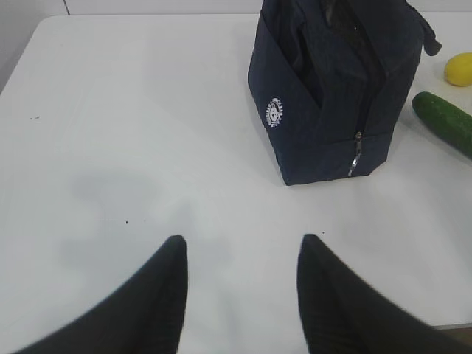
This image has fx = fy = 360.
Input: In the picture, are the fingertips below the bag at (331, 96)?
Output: Yes.
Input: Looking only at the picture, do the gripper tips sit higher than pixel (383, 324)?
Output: Yes.
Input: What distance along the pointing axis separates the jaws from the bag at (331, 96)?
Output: The bag at (331, 96) is 22.2 centimeters ahead.
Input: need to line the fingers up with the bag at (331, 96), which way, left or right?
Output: The answer is right.
